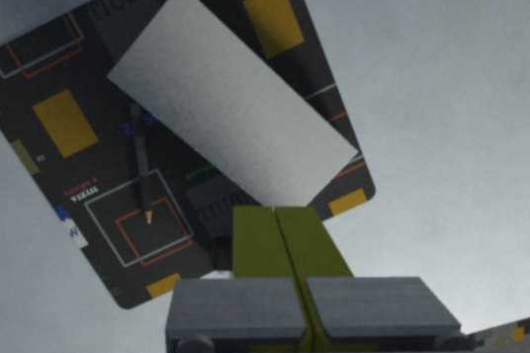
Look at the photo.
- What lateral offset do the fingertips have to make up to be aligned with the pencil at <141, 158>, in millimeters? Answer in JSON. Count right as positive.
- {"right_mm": -103}
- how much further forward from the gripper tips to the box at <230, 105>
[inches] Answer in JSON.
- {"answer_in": 11.7}
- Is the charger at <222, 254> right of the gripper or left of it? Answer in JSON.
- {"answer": "left"}
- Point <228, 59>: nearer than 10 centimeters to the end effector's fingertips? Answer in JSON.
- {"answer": false}
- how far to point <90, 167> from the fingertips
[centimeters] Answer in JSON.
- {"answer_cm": 38.4}
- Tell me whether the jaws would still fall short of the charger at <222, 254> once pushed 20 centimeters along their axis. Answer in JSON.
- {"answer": true}
